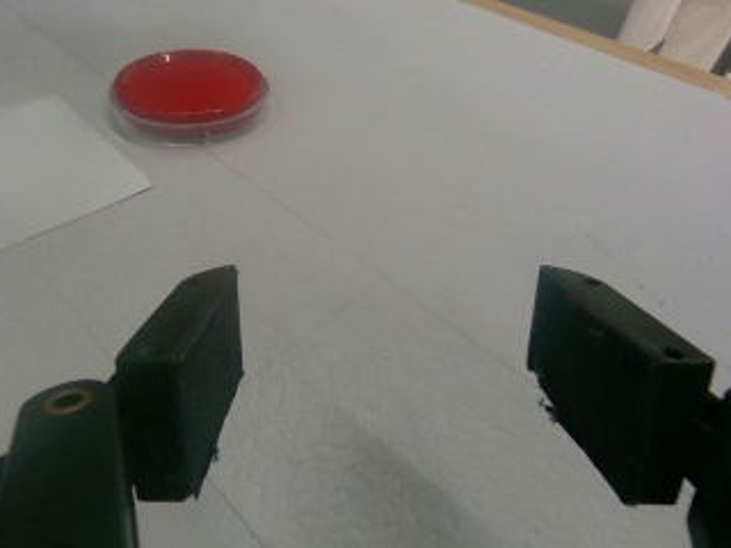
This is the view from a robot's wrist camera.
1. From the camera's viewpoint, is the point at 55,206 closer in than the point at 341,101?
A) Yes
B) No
A) Yes
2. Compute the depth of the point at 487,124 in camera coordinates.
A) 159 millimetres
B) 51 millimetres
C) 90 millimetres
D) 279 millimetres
D) 279 millimetres
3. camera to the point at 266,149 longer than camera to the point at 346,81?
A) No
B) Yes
A) No
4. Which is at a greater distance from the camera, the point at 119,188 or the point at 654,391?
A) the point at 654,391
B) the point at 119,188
B) the point at 119,188
